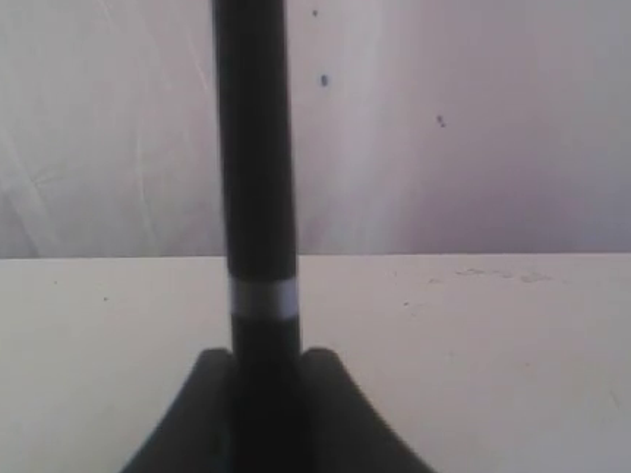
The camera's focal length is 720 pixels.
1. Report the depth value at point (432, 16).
620 mm
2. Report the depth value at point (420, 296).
597 mm
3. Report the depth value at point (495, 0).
593 mm
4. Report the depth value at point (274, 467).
100 mm
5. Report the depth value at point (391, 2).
630 mm
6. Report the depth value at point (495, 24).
603 mm
